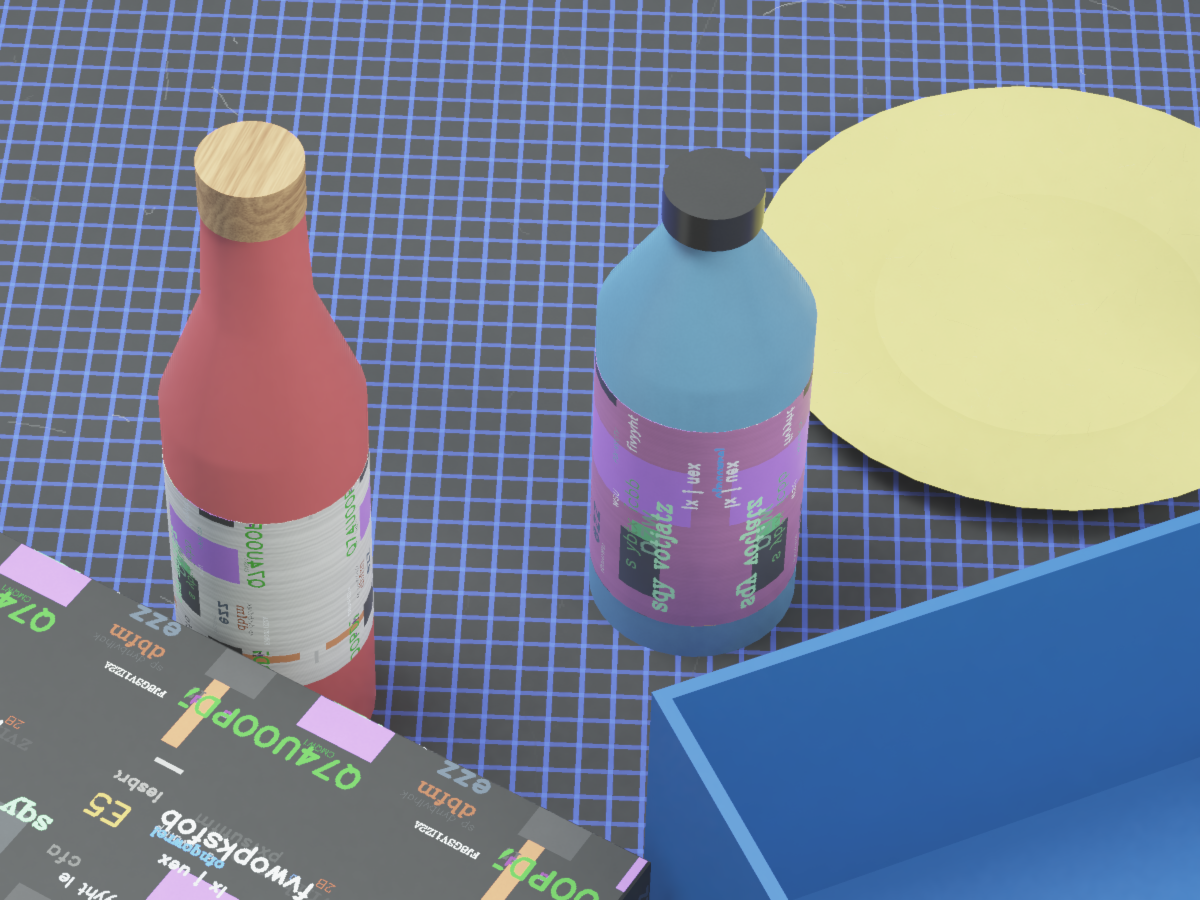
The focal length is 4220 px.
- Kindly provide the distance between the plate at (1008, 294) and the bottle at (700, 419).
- 0.22 m
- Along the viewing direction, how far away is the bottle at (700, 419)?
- 1.25 m
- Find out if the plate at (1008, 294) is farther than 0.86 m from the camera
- yes
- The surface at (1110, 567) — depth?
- 1.21 m
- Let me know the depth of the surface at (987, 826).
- 1.28 m
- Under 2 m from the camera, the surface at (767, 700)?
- yes
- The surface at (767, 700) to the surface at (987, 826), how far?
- 0.13 m
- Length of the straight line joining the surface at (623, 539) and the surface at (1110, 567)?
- 0.17 m
